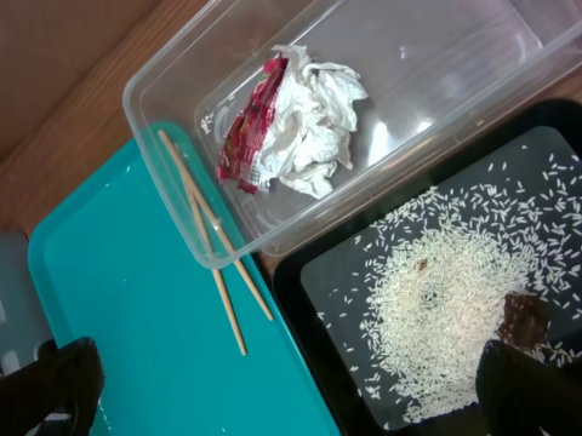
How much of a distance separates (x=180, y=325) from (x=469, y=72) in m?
0.376

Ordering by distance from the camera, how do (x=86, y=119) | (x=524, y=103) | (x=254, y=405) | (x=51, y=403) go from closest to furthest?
(x=51, y=403)
(x=524, y=103)
(x=254, y=405)
(x=86, y=119)

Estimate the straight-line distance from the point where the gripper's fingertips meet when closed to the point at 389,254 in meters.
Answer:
0.265

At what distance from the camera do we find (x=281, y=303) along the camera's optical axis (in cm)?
37.2

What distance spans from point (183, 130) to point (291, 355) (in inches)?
10.11

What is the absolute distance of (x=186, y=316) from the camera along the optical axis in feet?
1.412

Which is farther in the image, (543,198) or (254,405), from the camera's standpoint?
(254,405)

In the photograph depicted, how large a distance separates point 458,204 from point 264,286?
0.623ft

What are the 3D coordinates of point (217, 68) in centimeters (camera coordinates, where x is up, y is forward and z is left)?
(14.7, 38.4, 7.2)

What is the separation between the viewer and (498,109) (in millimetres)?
313

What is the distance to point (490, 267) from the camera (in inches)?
12.33

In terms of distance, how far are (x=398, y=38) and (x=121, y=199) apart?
0.351 metres

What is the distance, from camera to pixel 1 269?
19.68 inches

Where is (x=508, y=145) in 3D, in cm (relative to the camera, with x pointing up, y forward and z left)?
(5.7, 31.1, -17.2)

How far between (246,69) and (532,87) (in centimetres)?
25.6

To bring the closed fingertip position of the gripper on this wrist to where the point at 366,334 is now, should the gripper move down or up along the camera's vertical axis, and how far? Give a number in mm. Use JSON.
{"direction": "down", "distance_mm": 70}

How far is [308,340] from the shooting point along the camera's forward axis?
36.3 cm

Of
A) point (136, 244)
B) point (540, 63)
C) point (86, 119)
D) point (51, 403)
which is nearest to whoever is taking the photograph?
point (51, 403)

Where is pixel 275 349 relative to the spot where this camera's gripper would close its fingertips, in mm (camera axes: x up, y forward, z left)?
(-94, 291, 14)

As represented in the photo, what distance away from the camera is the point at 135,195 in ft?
1.518

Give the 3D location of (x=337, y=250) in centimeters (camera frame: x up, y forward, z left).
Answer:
(-3.0, 36.5, -4.3)

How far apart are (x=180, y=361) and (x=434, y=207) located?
0.312 m

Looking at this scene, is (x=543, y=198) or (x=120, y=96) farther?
(x=120, y=96)

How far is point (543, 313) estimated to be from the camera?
0.295 metres

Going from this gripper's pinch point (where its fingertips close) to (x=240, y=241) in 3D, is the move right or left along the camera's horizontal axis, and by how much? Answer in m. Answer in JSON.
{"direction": "left", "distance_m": 0.049}

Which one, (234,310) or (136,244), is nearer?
(234,310)

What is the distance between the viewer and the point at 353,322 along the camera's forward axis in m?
0.357
